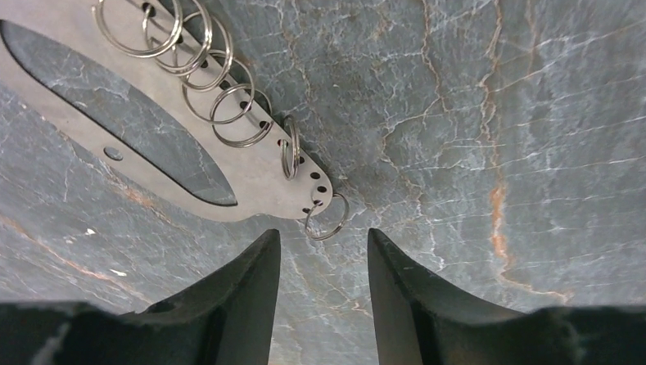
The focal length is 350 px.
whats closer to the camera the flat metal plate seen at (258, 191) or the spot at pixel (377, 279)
The spot at pixel (377, 279) is in front.

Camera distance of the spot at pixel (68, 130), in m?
Roughly 0.147 m.

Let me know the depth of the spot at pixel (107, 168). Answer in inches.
Roughly 6.4 in from the viewpoint.

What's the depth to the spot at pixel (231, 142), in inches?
Looks like 5.5 in.

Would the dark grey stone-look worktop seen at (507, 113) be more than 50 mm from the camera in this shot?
yes

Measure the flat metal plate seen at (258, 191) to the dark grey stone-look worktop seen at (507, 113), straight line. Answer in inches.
It's about 4.1 in.

